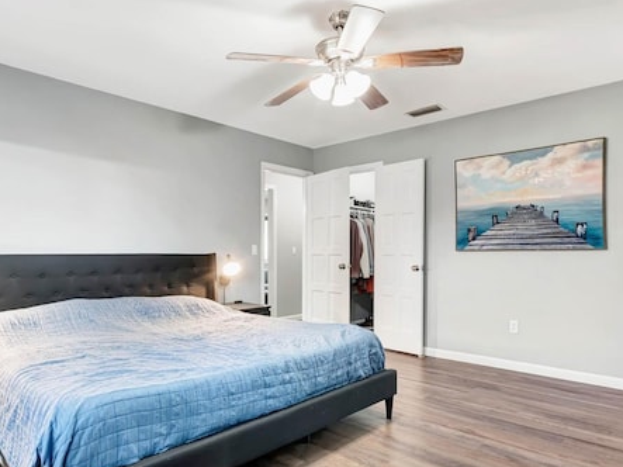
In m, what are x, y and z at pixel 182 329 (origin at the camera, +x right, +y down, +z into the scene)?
(-0.92, 0.68, 3.14)

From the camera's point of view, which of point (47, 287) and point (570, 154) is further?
point (570, 154)

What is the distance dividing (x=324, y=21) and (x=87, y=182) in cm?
234

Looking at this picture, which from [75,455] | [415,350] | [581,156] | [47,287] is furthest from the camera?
[415,350]

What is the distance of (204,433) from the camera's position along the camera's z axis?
1931 millimetres

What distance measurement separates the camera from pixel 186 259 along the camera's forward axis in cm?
424

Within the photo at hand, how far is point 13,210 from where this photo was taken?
10.5ft

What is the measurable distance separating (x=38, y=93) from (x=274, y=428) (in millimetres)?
3068

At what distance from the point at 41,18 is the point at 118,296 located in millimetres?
2152

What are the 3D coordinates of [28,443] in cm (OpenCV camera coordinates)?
(-106, 78, 165)

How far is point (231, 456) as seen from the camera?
201cm

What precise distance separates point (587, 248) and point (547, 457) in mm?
2055

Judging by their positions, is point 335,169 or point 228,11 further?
point 335,169

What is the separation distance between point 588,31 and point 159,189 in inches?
140

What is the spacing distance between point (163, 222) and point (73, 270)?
3.13ft

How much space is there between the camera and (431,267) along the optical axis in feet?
16.0

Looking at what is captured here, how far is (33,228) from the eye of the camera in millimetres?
3315

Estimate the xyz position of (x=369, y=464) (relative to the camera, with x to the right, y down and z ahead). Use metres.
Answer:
(0.30, 1.22, 2.43)

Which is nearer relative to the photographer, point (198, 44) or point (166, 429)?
point (166, 429)

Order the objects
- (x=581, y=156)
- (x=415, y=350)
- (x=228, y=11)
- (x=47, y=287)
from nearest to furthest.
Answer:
1. (x=228, y=11)
2. (x=47, y=287)
3. (x=581, y=156)
4. (x=415, y=350)

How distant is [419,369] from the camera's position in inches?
172

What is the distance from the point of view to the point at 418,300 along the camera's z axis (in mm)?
4852

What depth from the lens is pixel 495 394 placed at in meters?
3.62
